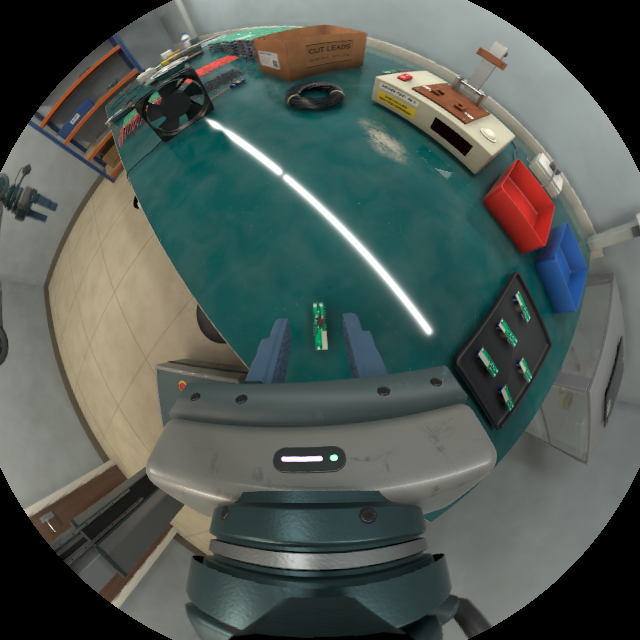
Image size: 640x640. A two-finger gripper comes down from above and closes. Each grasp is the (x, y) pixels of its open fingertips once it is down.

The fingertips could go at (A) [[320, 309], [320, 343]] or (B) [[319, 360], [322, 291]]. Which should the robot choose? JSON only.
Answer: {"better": "B", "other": "too_narrow"}

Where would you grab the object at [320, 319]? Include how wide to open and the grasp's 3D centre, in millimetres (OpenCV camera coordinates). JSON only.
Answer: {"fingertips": [[303, 326], [337, 325]], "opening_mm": 34, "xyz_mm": [0, 6, 210]}

